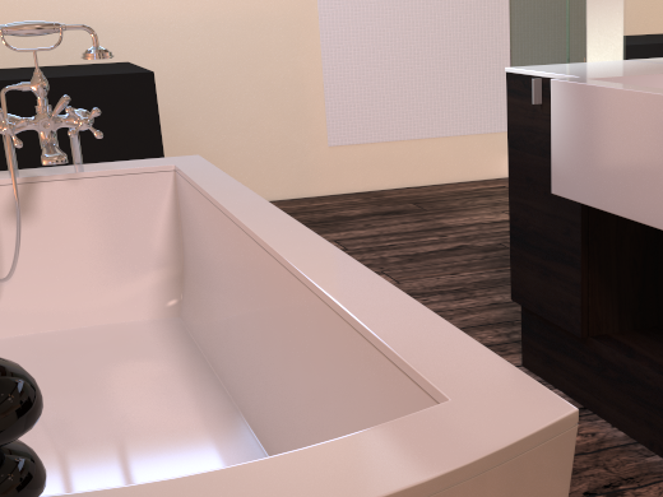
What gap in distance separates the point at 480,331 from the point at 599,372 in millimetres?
825

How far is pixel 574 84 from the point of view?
8.13 ft

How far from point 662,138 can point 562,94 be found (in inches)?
16.3

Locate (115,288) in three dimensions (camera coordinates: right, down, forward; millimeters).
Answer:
(-528, 101, 2856)

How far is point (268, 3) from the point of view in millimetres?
5809

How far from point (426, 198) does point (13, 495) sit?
5045 millimetres

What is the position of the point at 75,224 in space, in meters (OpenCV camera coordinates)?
(-0.62, -0.05, 2.84)

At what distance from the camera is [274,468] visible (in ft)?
3.33

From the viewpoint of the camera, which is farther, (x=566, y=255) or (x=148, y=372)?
(x=566, y=255)

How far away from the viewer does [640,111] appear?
2.23m

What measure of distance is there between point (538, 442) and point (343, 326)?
1.63ft

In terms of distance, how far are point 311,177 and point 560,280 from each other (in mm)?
3325

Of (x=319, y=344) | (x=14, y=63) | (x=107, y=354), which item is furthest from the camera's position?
(x=14, y=63)

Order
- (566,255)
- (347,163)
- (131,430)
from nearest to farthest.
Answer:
(131,430) → (566,255) → (347,163)

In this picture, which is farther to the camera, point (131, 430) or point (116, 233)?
point (116, 233)

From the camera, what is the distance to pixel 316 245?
1.90 metres

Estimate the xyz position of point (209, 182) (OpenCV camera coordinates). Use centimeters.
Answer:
(-27, -15, 259)

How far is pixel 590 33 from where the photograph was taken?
3.28m

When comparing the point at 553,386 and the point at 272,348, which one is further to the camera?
the point at 553,386

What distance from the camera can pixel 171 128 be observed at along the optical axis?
5799 millimetres

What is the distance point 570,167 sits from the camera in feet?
8.34

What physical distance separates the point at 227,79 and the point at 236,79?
45 millimetres

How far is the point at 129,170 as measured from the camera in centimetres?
287
